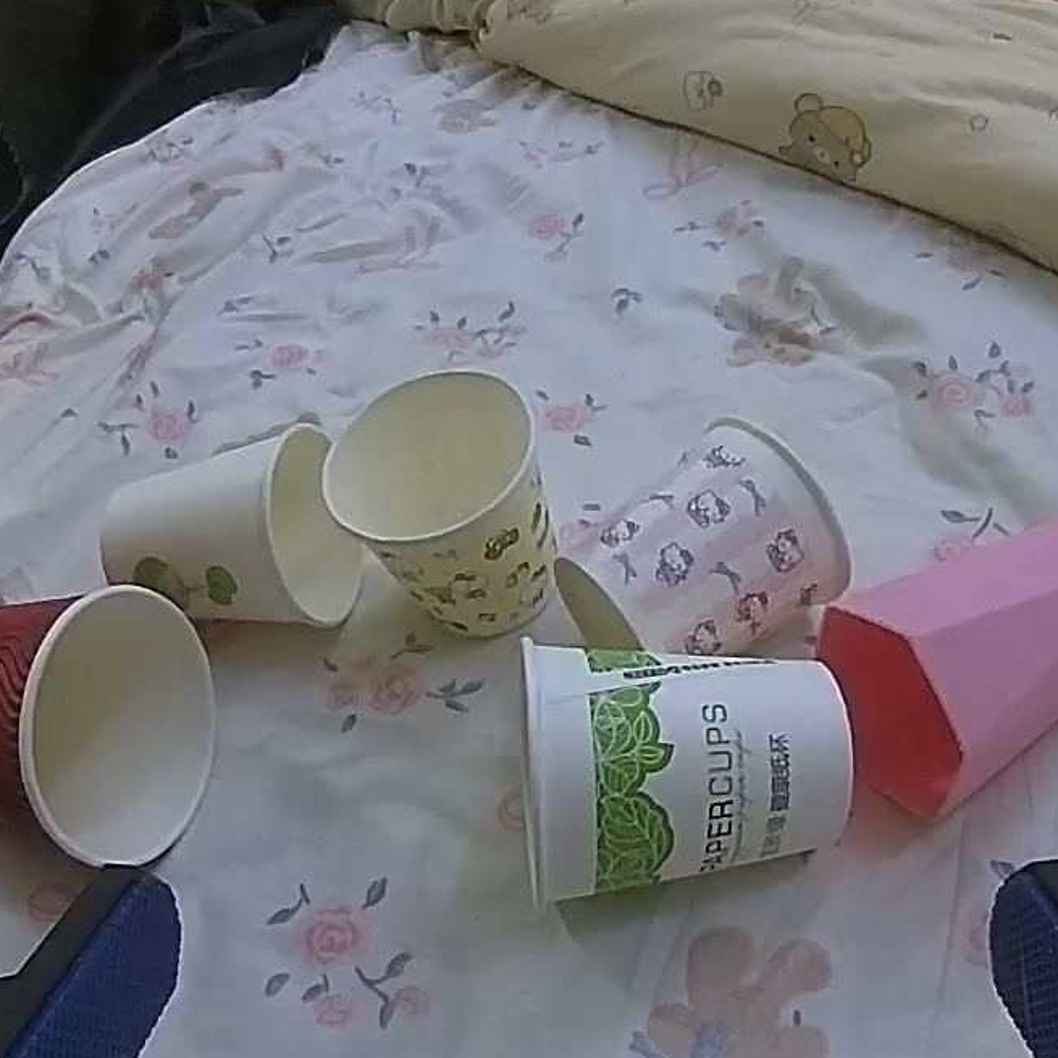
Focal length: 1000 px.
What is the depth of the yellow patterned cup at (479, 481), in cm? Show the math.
Physical span ~ 6.1 cm
Endpoints: (390, 570), (534, 429)
Apparent span = sqrt((534 - 390)**2 + (570 - 429)**2) = 202 px
Distance from the camera = focal length * physical span / apparent span = 1000 * 6.1 / 202 = 30.2 cm
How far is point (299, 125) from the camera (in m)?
0.660
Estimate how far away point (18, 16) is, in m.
0.584
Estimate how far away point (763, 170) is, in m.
0.533
